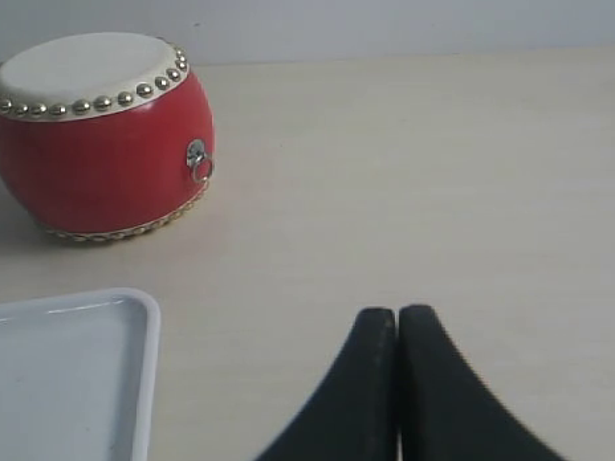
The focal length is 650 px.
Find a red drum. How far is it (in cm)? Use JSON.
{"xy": [98, 141], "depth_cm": 38.6}
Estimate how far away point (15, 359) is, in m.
0.350
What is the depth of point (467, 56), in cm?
69.1
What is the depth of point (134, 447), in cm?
30.0
